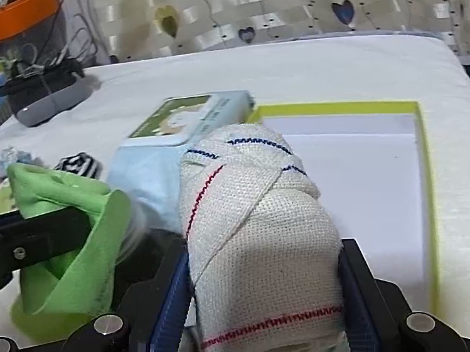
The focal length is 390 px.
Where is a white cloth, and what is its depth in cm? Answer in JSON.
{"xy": [263, 240], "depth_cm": 9.9}
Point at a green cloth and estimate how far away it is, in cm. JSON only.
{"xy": [64, 290], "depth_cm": 12.0}
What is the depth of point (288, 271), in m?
0.10
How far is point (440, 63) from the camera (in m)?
0.44
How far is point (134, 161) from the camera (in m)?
0.28
